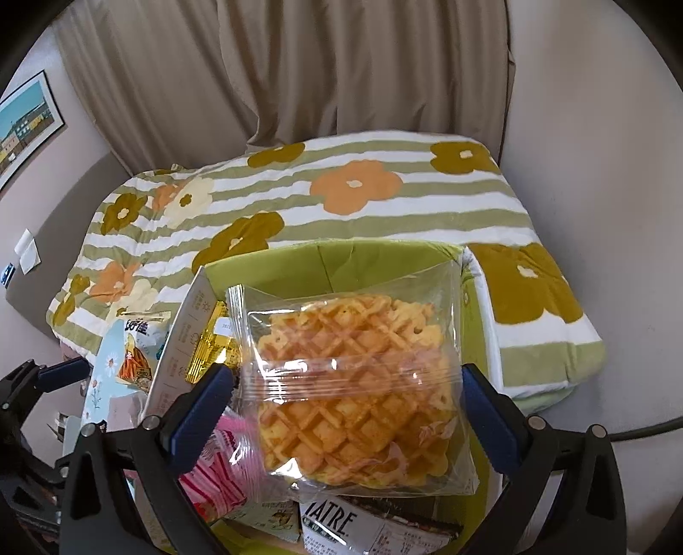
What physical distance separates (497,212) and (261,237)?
65.6cm

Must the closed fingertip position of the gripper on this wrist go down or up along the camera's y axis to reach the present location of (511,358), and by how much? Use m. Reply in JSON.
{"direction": "down", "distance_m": 0.073}

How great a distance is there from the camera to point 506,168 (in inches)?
35.68

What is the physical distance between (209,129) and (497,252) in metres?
1.427

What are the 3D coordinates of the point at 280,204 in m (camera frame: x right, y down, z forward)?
(-0.195, -0.278, 0.786)

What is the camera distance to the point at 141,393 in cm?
27.5

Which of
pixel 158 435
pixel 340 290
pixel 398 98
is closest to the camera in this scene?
pixel 158 435

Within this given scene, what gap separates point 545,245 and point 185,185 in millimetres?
1535

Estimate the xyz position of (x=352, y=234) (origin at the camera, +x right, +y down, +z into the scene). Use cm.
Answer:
(2.6, -14.7, 65.7)

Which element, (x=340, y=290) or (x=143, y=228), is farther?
(x=143, y=228)

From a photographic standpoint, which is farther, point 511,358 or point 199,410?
point 511,358

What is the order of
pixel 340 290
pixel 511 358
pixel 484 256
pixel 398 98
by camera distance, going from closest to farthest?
pixel 340 290 → pixel 511 358 → pixel 484 256 → pixel 398 98

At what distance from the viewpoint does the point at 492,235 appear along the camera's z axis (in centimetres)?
54.9

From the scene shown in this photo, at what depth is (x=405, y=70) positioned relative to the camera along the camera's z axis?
2.558 feet

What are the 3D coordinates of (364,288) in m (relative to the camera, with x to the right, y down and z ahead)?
(0.020, -0.003, 0.239)

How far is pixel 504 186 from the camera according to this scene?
2.101 feet

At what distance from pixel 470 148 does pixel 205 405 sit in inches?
41.80

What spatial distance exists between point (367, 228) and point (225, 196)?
0.606 metres

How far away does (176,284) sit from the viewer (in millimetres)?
656

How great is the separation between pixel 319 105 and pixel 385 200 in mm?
709

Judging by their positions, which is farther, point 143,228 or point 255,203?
point 143,228

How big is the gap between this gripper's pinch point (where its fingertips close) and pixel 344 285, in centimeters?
12.3

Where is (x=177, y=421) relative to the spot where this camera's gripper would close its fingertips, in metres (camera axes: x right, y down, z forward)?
(-0.053, 0.005, -0.065)

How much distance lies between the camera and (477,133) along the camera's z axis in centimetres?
90.9

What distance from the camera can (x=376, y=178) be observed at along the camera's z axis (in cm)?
76.6

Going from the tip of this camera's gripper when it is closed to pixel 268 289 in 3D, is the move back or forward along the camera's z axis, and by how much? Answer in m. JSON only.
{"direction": "forward", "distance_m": 0.118}

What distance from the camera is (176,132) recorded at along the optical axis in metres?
1.071
